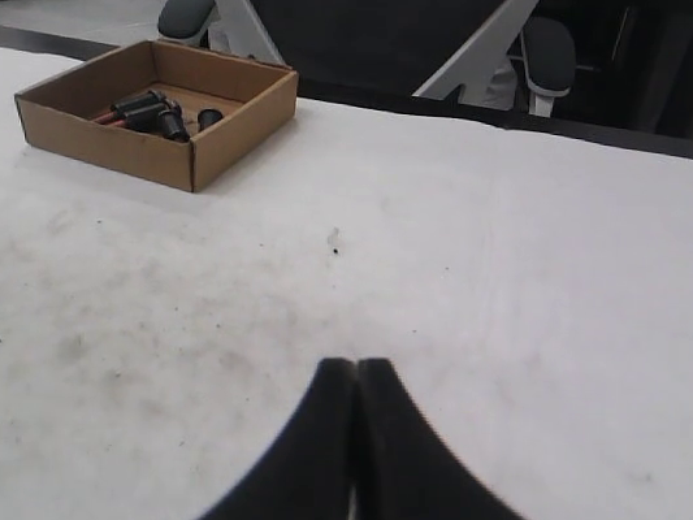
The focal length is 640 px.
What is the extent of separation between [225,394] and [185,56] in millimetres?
368

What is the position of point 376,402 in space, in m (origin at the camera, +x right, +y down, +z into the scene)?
(0.005, 0.022, 0.099)

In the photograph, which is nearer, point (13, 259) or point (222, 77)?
point (13, 259)

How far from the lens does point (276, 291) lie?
36.8cm

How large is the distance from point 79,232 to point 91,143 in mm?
86

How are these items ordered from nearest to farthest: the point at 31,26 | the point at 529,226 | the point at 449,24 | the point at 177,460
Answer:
1. the point at 177,460
2. the point at 529,226
3. the point at 449,24
4. the point at 31,26

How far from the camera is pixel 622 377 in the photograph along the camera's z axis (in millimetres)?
330

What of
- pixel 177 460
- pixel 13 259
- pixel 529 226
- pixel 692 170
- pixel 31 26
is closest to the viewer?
pixel 177 460

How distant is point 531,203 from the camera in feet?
1.517

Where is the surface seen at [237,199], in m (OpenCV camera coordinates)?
(-0.076, -0.042, 0.443)

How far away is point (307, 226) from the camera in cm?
42.2

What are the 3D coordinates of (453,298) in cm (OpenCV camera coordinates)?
(6.2, 2.2, 37.3)

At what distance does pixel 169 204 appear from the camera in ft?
1.421

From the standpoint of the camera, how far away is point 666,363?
340mm

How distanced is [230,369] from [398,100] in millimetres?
365

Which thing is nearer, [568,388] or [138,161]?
[568,388]

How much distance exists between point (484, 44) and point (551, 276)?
49.8 cm

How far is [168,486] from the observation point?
0.879 ft

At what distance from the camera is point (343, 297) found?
0.367 metres

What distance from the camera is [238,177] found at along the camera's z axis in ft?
1.531

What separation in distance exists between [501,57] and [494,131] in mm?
334

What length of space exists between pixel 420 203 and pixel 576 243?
0.109 m

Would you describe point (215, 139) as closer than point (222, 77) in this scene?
Yes
